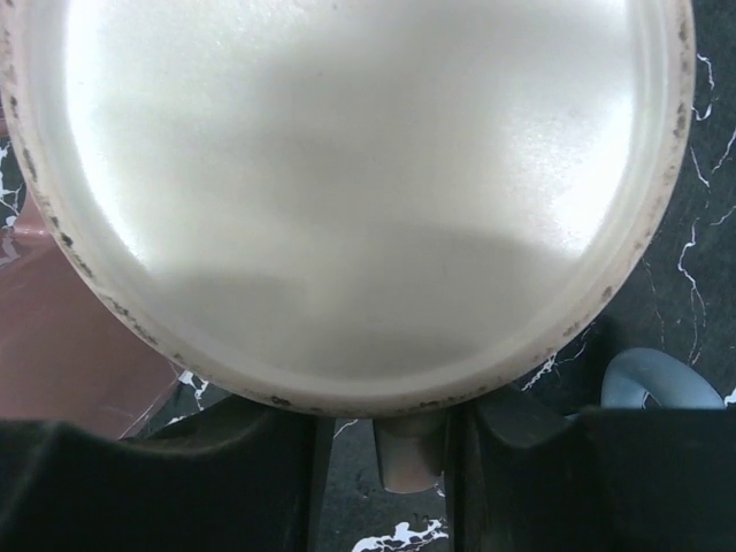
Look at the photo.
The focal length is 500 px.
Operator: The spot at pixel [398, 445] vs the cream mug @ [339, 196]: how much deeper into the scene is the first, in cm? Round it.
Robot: 2 cm
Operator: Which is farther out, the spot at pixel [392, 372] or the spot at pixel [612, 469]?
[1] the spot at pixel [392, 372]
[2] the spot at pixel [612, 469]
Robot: [1] the spot at pixel [392, 372]
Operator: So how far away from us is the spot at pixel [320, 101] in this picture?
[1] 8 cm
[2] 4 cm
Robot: [1] 8 cm
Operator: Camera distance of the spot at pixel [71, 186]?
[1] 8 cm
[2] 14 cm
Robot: [1] 8 cm
